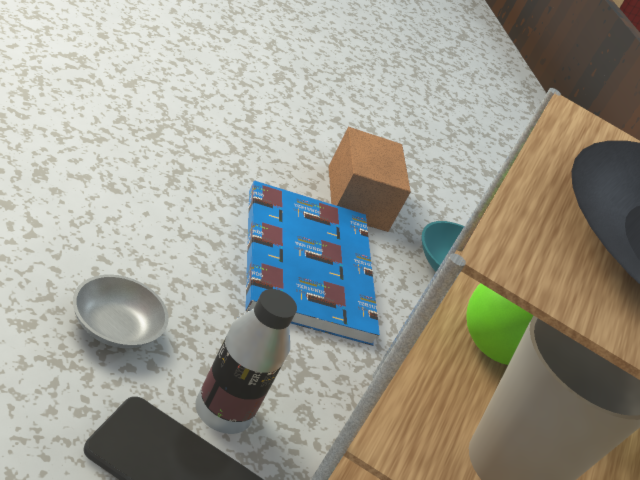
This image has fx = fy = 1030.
Q1. whats closer to the camera the spot at (553, 70) or the bowl located at (120, 311)
A1. The bowl located at (120, 311)

Q2. whats closer to the camera the bottle located at (247, 364) or the box located at (369, 177)
A2. The bottle

Q3. whats closer to the camera the book located at (312, 261) or the spot at (412, 141)
A3. The book located at (312, 261)

Q4. whats closer to the camera the spot at (115, 66) or the spot at (5, 256)
A4. The spot at (5, 256)

Q5. How far apart, point to point, are the spot at (5, 256) and the spot at (553, 70)? No need to be exact.
A5. 1.08 m

Q6. Find the distance between the spot at (300, 210) and the camera. No need to be exact.
A6. 1.08 m

Q7. So how far away from us is the spot at (225, 102) in this picture? No need to be exact.
A7. 1.22 m

